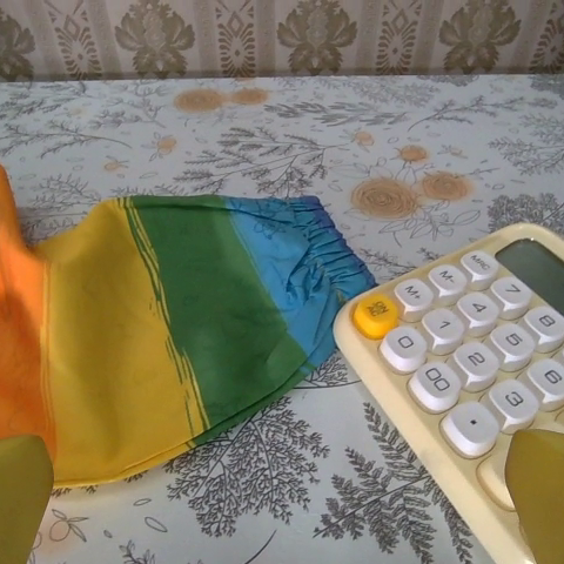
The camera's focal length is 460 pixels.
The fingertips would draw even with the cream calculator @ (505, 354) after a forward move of 77 mm.
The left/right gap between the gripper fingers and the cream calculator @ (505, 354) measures 88 mm to the right.
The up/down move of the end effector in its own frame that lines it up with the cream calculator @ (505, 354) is 27 mm down.
